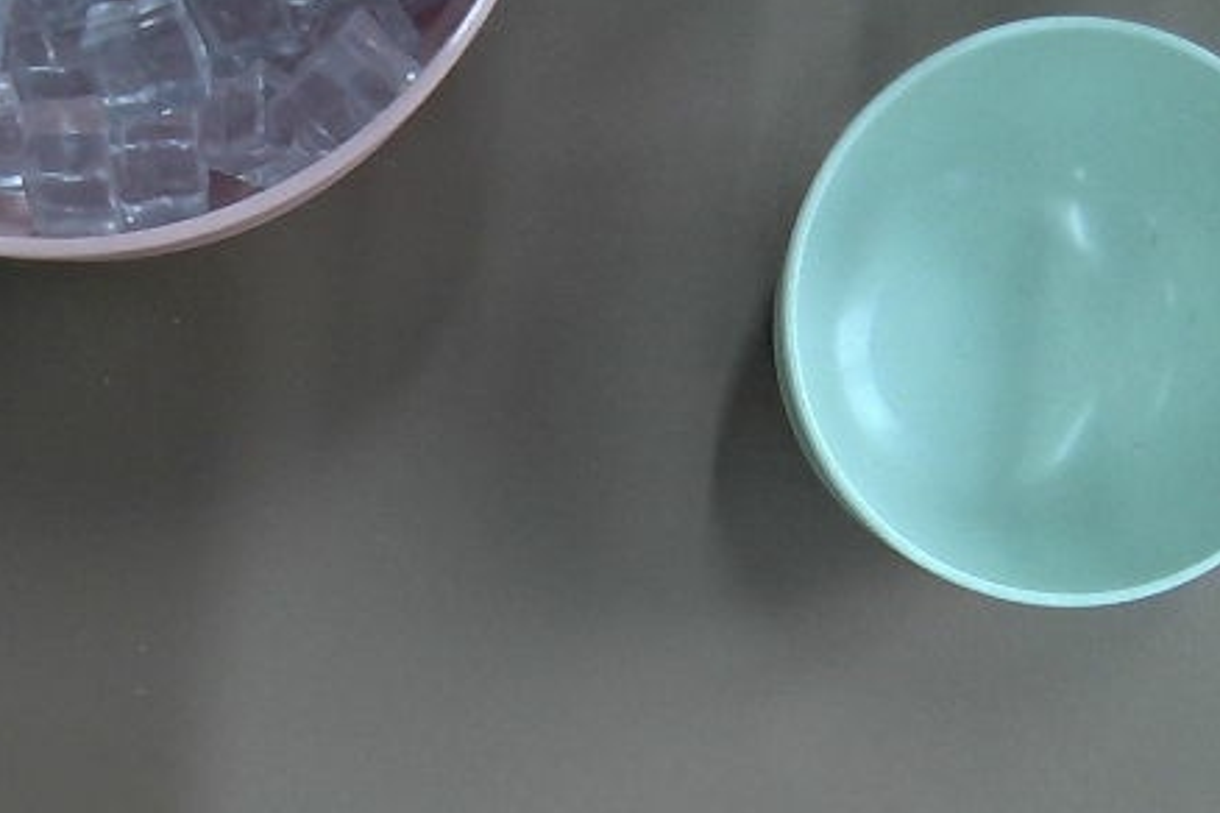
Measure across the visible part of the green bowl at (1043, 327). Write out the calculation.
Actual span: about 13.4 cm
Edge pixels: (1044, 20), (1044, 602)
Span in the image = 602 - 20 = 582 px
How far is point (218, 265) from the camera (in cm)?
34.3
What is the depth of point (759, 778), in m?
0.355
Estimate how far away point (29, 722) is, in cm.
34.5
